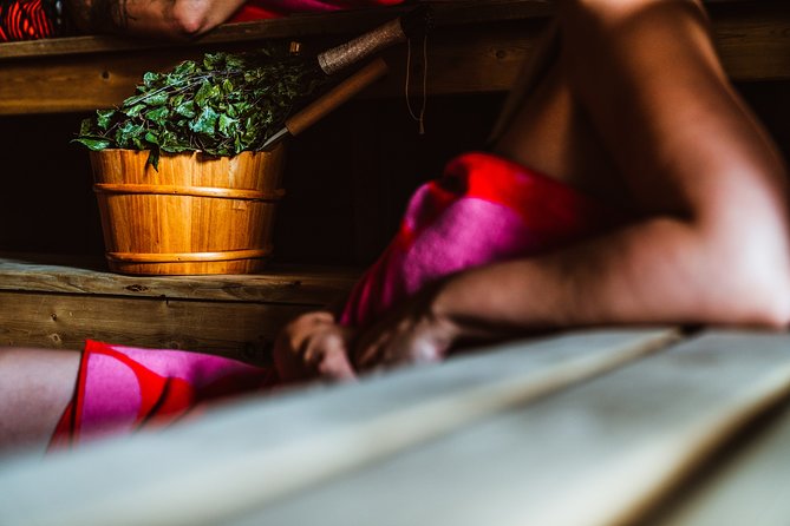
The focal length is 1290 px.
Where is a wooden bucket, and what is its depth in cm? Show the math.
Location: (188, 211)
Endpoints: (100, 211), (273, 211)
Size in pixels = 273 - 100 = 173 px
True size ≈ 28.1 cm
Depth = focal length × true size / size in pixels = 1290 × 28.1 / 173 = 209.5 cm
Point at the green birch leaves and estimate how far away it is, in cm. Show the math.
Location: (207, 105)
Endpoints: (77, 138), (322, 77)
Size in pixels = √((322 - 77)² + (138 - 77)²) = 252 px
True size ≈ 41.1 cm
Depth = focal length × true size / size in pixels = 1290 × 41.1 / 252 = 210.4 cm
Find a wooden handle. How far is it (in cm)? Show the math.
Location: (337, 97)
Endpoints: (288, 130), (385, 63)
Size in pixels = √((385 - 288)² + (130 - 63)²) = 118 px
True size ≈ 19.0 cm
Depth = focal length × true size / size in pixels = 1290 × 19.0 / 118 = 207.7 cm
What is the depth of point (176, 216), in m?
2.082
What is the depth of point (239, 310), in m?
2.027
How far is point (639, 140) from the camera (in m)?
1.139
